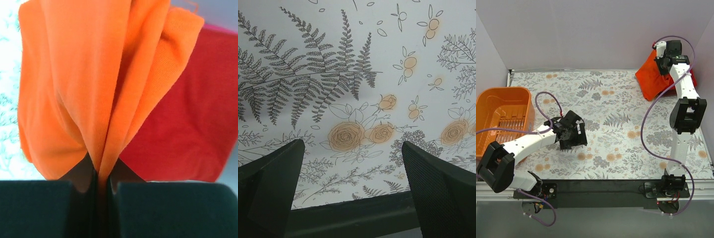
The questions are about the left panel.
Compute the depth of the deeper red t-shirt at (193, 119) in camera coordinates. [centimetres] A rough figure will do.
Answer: 27 cm from the camera.
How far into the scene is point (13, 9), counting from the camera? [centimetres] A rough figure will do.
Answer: Its depth is about 25 cm.
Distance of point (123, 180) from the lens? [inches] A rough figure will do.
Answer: Roughly 3 in.
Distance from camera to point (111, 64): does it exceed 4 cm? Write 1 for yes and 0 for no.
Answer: 1
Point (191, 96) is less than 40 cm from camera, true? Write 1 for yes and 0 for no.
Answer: 1
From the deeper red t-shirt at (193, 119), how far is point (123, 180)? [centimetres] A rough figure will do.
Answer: ~21 cm
